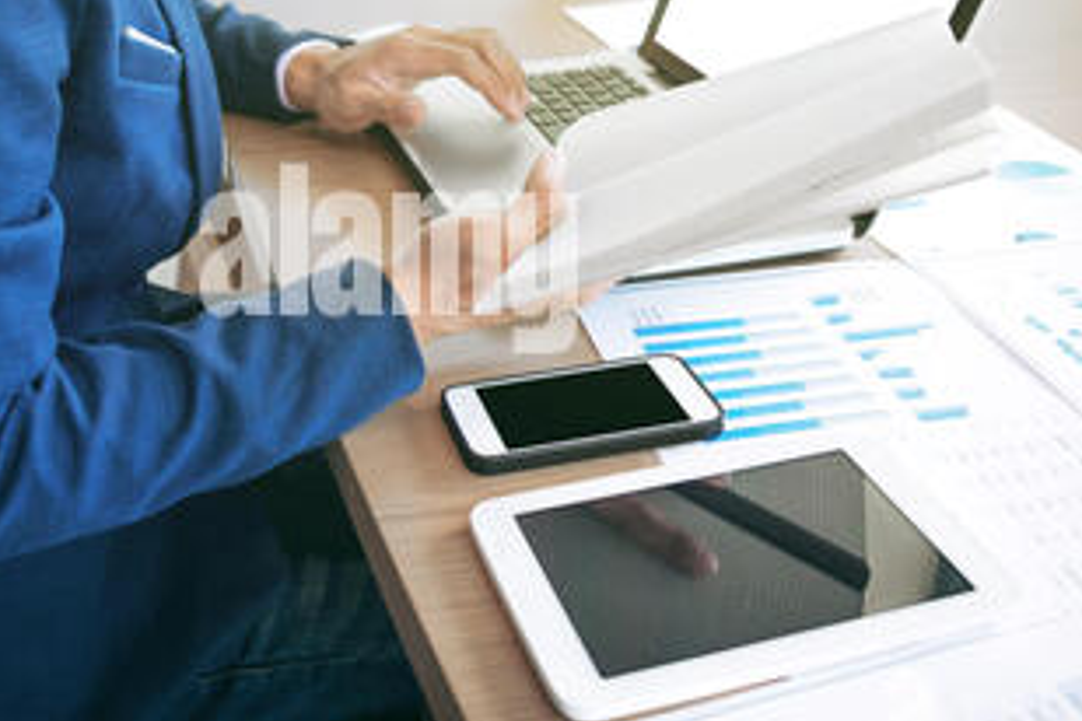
Based on this photo, what's the distance between the white smartphone located at [579, 414] and the open book located at [765, 155]?
Answer:
Approximately 13.9 cm.
What's the span of the white smartphone along its longest direction?
Answer:
Approximately 11.9 cm.
how long is the tablet
Answer:
Approximately 18.8 cm.
